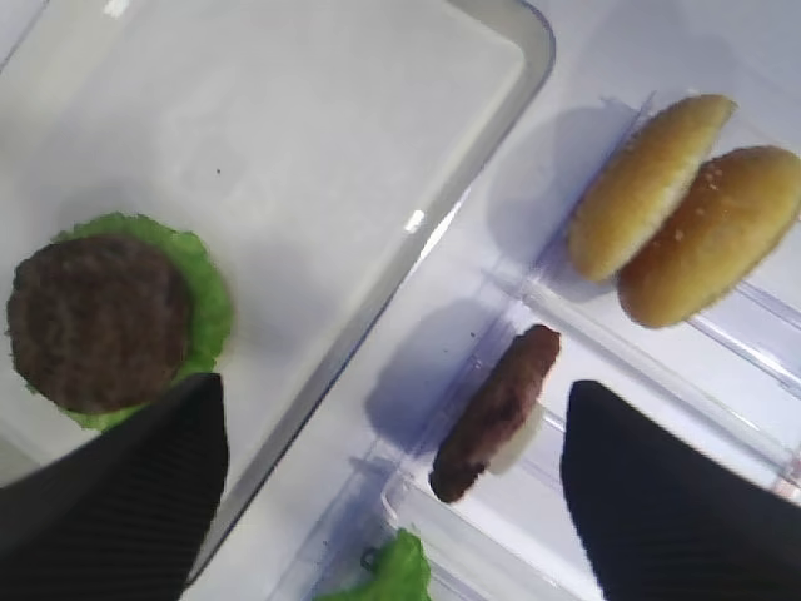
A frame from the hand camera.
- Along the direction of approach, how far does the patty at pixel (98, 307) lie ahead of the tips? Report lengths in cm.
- 17.8 centimetres
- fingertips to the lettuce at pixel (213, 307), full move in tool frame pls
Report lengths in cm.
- 9.9 centimetres to the left, 6.3 centimetres down and 19.0 centimetres forward
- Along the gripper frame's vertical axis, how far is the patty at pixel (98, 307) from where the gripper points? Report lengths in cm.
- 5.7 centimetres down
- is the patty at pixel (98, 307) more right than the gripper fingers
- Nope
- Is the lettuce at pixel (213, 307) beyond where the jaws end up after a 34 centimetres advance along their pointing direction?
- Nope
